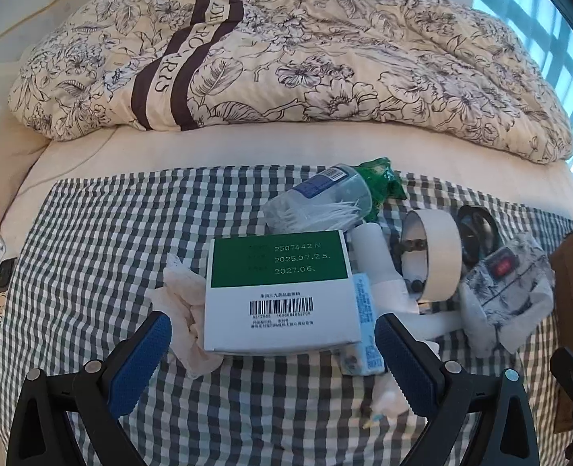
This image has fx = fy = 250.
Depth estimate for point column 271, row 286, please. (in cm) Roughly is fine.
Roughly 14 centimeters.
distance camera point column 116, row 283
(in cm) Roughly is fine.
It's roughly 22 centimeters from the lens.
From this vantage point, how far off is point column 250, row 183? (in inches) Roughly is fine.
Close to 11 inches.
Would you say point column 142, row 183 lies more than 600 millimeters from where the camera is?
no
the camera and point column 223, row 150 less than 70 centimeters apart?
yes
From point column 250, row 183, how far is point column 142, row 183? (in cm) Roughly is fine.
roughly 15 centimeters
